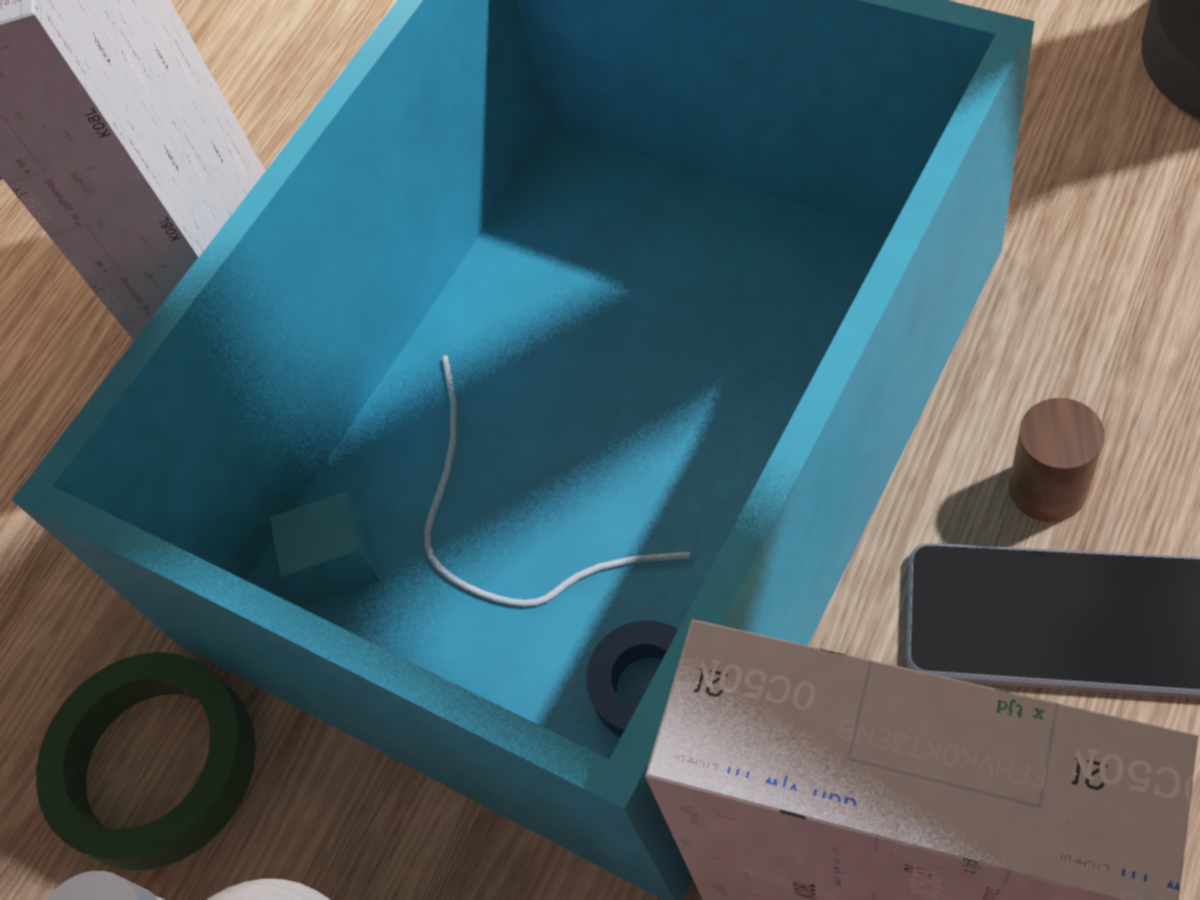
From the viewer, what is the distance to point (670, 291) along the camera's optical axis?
0.795 meters

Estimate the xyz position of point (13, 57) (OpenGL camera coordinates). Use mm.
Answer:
(-232, 155, -549)

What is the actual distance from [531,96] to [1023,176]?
293 mm

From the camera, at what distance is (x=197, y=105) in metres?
0.754

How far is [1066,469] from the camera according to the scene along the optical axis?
0.644 m

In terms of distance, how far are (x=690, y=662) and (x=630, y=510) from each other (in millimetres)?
276

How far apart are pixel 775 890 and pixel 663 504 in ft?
0.790

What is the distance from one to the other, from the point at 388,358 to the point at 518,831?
284 mm

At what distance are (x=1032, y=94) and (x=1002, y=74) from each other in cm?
22.8

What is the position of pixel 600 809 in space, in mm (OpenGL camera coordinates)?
(0, -132, -509)

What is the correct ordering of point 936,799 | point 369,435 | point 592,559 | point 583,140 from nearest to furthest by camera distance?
point 936,799
point 592,559
point 369,435
point 583,140

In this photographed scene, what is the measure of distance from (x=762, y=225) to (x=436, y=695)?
0.398 metres

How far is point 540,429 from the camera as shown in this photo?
764 mm

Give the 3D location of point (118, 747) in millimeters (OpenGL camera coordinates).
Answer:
(-248, -153, -714)

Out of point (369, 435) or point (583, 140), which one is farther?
point (583, 140)

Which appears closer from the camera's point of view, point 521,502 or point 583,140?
point 521,502

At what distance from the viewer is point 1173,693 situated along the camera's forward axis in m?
0.635

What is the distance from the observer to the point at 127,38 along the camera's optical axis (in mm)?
654

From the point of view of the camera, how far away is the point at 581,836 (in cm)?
59.1

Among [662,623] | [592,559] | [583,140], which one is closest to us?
[662,623]

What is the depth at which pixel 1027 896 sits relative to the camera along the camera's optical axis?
42.7 cm

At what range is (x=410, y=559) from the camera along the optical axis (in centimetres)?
73.7

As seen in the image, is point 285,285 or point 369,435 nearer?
point 285,285
